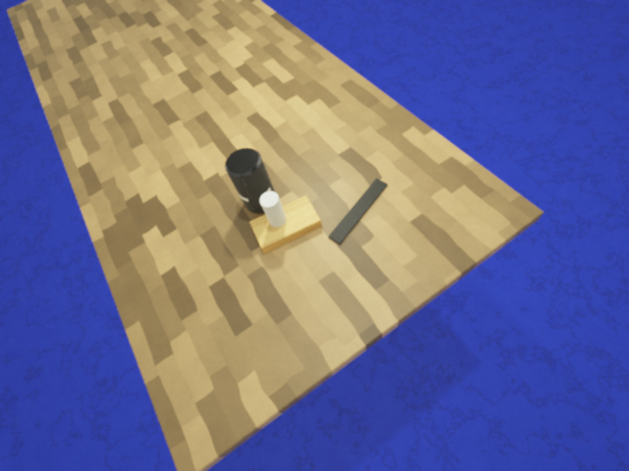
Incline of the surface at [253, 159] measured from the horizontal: 2°
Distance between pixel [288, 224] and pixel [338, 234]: 94 mm
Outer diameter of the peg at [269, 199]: 33 mm
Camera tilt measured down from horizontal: 59°
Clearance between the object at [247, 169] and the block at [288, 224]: 17 mm
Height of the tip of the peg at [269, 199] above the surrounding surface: 67 mm
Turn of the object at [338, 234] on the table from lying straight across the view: 52°
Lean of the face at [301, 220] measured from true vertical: 90°
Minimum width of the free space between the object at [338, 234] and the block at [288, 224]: 25 mm
